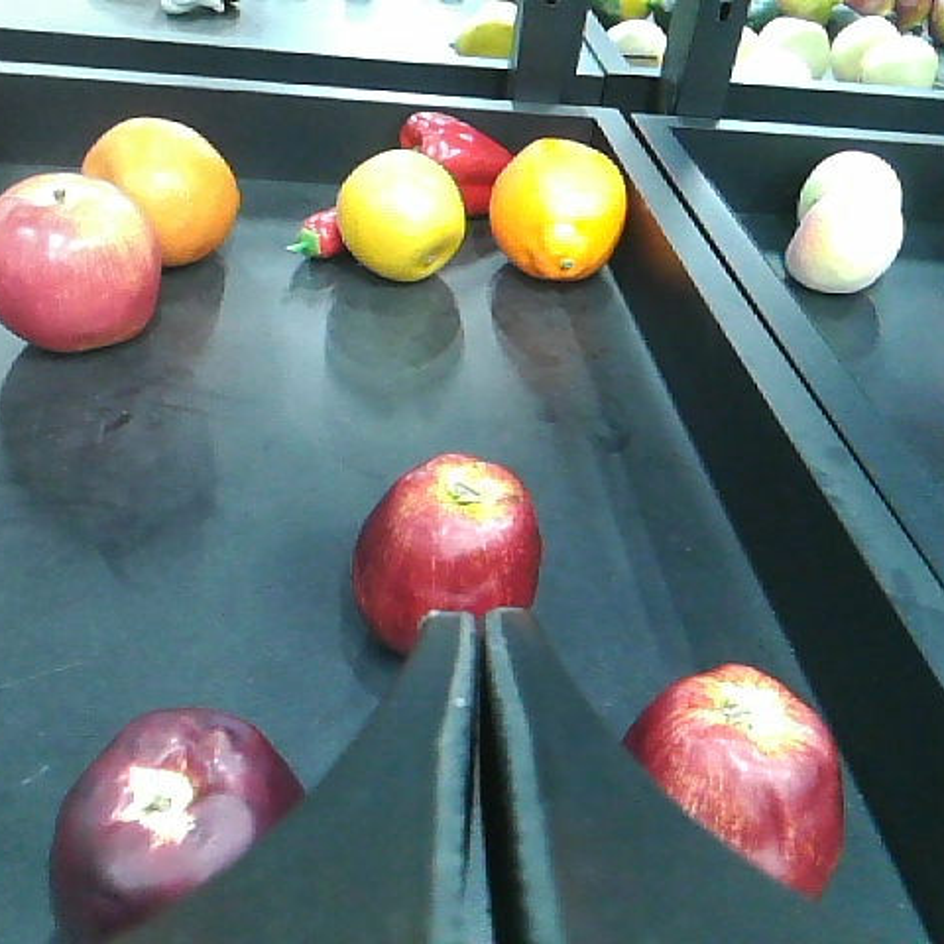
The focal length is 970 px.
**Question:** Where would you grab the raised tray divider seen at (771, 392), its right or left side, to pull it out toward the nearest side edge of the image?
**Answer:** Right

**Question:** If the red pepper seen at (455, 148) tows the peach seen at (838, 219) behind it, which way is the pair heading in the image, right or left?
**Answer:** Left

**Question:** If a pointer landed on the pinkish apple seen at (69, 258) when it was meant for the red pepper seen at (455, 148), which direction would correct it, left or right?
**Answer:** Right

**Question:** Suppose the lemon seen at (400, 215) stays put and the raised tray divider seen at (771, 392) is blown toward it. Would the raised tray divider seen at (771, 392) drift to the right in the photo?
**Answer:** No

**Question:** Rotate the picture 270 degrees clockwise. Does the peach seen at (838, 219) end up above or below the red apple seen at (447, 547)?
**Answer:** Above

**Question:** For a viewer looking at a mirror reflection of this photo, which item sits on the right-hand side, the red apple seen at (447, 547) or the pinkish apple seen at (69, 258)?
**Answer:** The pinkish apple

